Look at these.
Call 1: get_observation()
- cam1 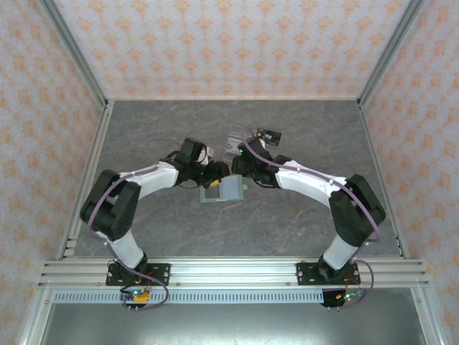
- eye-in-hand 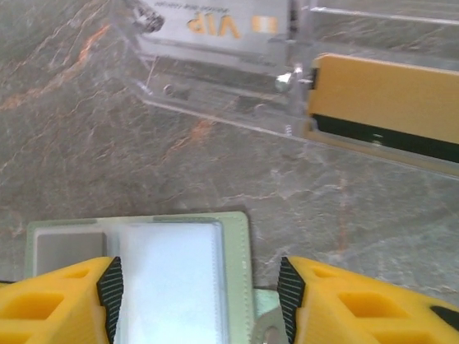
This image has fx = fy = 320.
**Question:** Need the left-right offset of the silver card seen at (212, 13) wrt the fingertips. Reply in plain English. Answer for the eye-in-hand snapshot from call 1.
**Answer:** About 0.6 cm right, I think.

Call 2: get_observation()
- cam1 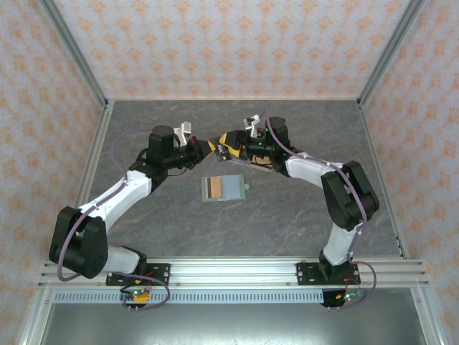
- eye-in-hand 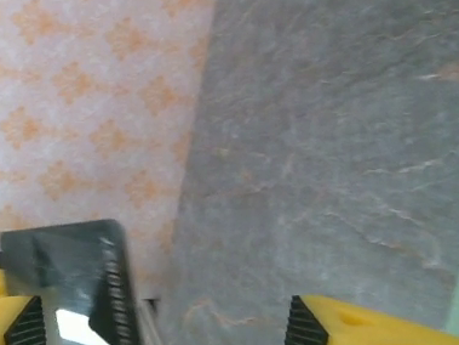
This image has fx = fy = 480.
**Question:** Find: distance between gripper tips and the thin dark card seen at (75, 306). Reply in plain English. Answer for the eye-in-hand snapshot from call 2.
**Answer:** Looks like 2.0 cm.

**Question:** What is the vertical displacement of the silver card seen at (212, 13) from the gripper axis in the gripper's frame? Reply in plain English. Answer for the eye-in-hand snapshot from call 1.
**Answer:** Nudge it 6.4 cm up.

